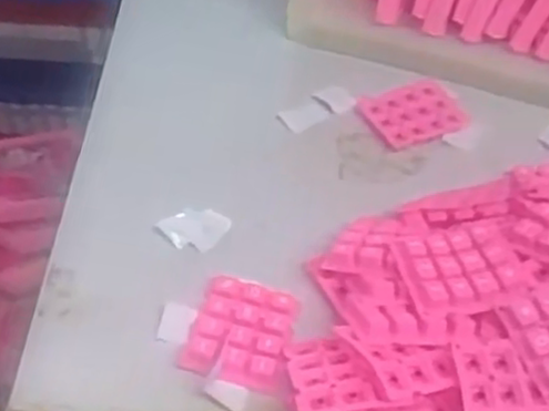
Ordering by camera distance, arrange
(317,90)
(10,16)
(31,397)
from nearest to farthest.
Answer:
(31,397) → (317,90) → (10,16)

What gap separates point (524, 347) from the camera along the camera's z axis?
370mm

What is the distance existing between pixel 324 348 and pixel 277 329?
0.03 m

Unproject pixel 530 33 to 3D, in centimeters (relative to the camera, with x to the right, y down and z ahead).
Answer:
(17.6, -11.8, 55.3)

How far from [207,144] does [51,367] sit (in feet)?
0.62

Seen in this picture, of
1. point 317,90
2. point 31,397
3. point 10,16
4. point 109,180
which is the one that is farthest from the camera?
point 10,16

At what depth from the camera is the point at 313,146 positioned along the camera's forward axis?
1.703ft

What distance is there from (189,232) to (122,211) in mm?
47

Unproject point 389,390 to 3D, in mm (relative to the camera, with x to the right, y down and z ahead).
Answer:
(51, 82, 355)

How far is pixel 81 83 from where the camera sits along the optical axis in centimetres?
118.9

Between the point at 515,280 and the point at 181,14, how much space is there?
1.233ft

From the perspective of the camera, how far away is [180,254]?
449 millimetres

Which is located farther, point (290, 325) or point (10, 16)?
point (10, 16)

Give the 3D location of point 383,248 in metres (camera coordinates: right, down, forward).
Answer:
(0.057, 0.023, 0.418)

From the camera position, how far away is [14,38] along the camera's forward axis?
114.8 cm

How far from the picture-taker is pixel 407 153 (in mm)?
514

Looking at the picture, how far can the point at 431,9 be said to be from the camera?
0.56 m

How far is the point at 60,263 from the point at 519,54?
13.43 inches

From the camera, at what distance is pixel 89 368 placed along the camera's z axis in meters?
0.39

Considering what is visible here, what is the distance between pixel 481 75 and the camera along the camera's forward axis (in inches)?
22.20

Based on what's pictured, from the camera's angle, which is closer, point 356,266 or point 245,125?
point 356,266

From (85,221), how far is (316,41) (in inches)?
8.86
